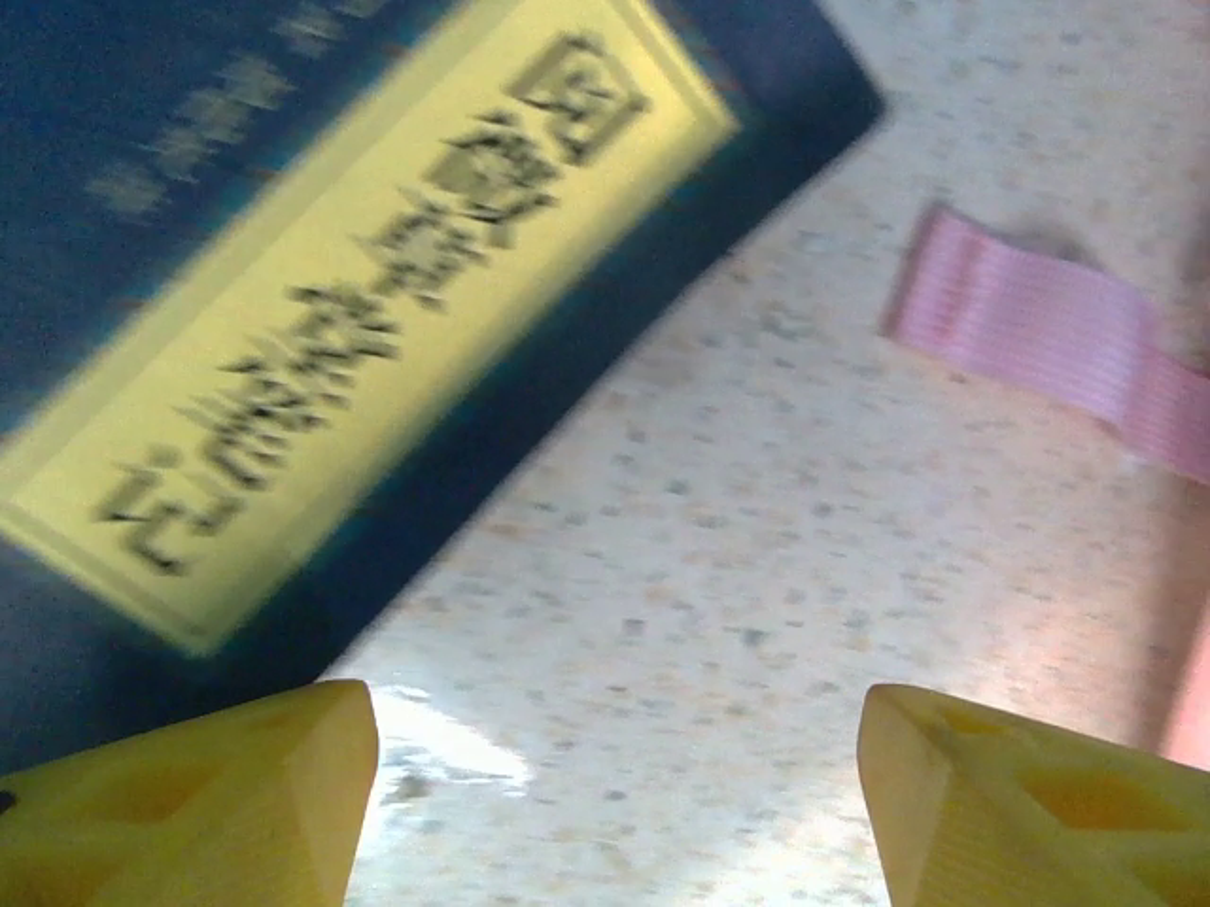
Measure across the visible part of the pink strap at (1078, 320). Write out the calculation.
True size ≈ 2.6 cm
Edge pixels: (1044, 394), (1101, 273)
Size in the image = √((1101 - 1044)² + (394 - 273)²) = 134 px
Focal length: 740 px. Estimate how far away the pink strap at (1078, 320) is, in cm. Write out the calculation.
Distance from the camera = focal length · true size / size in the image = 740 · 2.6 / 134 = 14.4 cm
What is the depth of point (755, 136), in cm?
9.2
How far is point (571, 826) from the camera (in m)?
0.138
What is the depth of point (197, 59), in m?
0.071
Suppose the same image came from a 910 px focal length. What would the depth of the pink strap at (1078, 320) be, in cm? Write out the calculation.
Distance from the camera = focal length · true size / size in the image = 910 · 2.6 / 134 = 17.7 cm
